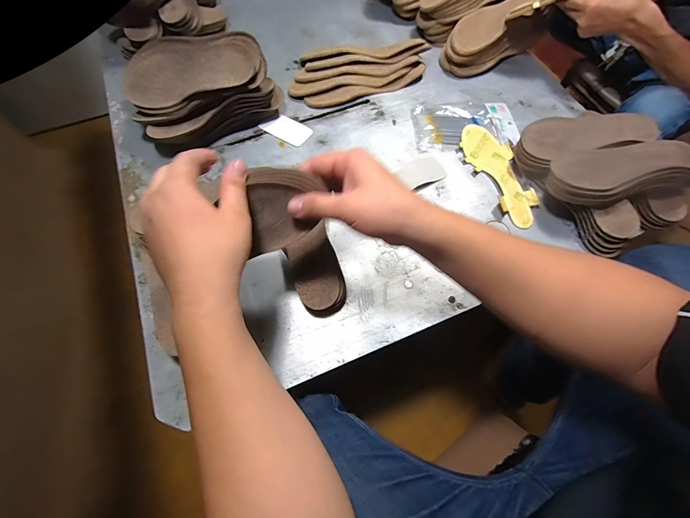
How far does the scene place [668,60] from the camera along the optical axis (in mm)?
544

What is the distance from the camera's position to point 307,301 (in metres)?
0.439

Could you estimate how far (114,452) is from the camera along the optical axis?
84.6cm

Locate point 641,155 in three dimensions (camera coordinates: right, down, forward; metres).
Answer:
(0.472, -0.164, 0.492)

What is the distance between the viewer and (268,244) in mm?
370

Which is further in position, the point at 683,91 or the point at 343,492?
the point at 683,91

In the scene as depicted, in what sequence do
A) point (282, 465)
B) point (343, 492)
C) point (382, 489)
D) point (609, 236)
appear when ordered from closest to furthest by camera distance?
point (282, 465) < point (343, 492) < point (382, 489) < point (609, 236)

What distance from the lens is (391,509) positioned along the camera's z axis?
12.55 inches

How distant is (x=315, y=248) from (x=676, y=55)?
706 mm

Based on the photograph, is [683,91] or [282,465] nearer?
[282,465]

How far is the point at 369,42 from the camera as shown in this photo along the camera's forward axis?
0.699m

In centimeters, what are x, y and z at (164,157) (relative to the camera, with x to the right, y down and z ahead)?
(-34.3, -19.3, 58.8)

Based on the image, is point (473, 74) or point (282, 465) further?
point (473, 74)

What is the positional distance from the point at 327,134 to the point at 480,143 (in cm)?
28.8

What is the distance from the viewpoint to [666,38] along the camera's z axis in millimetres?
520

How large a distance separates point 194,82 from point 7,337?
0.802 m

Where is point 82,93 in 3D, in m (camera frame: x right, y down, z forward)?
(-0.990, -0.625, 1.166)

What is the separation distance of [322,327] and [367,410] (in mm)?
511

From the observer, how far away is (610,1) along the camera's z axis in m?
0.511

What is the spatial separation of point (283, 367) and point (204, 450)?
19.4 cm

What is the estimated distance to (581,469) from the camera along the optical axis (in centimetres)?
39.0

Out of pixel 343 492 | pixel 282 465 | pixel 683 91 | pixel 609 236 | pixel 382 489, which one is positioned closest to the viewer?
pixel 282 465

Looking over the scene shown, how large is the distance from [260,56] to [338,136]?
7.14 inches
